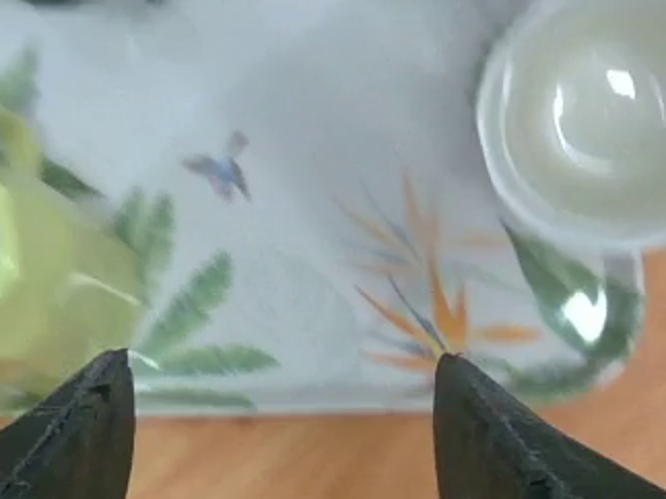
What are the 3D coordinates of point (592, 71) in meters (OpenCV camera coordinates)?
(0.083, -0.057, 0.291)

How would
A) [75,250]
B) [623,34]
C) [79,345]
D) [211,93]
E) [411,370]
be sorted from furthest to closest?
[211,93] → [411,370] → [79,345] → [75,250] → [623,34]

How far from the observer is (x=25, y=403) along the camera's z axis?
0.37 m

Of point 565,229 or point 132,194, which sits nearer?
point 565,229

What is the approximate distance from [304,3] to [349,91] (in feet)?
0.16

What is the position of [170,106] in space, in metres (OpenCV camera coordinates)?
(-0.076, -0.066, 0.413)

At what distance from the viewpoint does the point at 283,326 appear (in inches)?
15.25

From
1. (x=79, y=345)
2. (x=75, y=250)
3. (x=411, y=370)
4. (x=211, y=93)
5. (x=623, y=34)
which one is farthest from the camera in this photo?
(x=211, y=93)

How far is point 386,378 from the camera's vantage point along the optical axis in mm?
380

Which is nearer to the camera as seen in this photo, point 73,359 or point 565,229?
point 565,229

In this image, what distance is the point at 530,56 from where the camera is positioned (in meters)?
0.28

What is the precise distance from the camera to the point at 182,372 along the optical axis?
0.39m

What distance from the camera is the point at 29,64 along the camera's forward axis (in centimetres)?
42.2

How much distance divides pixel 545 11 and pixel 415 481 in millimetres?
199

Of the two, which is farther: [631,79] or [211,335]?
[211,335]

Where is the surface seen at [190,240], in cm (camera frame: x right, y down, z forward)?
(-6.4, -0.4, 39.8)

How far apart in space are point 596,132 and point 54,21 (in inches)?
10.43

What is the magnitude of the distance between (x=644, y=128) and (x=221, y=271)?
0.19 metres

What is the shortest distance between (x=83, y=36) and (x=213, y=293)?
5.61 inches

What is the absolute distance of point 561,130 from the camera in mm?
301

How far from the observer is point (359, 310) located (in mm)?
388

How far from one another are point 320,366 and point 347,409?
2.5cm

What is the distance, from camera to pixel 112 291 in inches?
13.91
